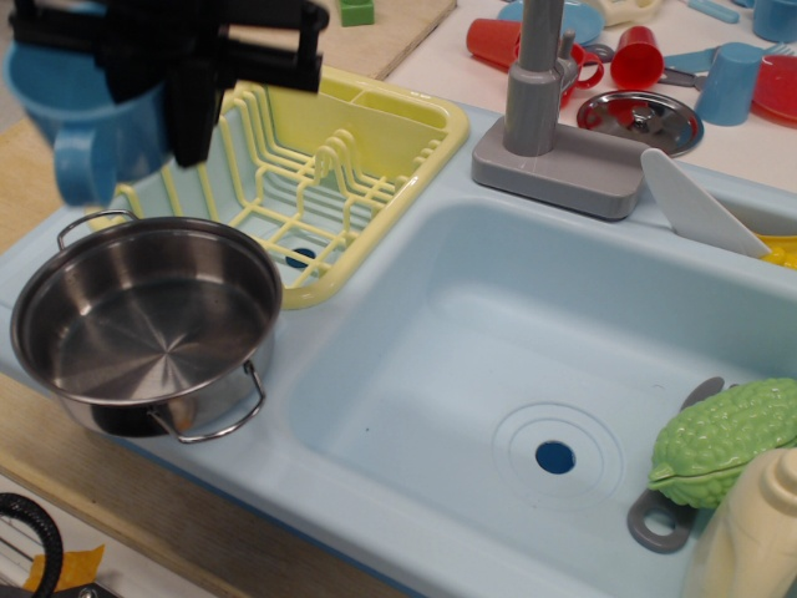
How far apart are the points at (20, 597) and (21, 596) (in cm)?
0.1
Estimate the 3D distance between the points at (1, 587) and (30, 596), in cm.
1.1
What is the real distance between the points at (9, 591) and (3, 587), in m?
0.003
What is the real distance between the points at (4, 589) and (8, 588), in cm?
0.1
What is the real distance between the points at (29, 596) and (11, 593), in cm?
0.6
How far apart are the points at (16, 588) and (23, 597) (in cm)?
0.4
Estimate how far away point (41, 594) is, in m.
0.257
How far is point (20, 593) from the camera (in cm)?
25.7
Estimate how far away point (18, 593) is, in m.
0.257
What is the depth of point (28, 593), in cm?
25.7
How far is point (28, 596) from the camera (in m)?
0.256
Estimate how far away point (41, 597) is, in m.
0.256
